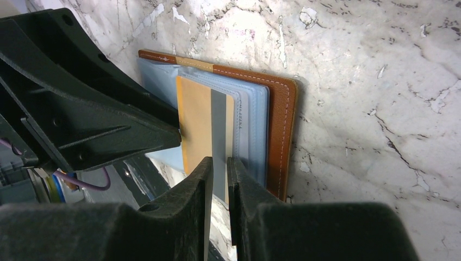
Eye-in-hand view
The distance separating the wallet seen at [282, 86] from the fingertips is 61 mm.
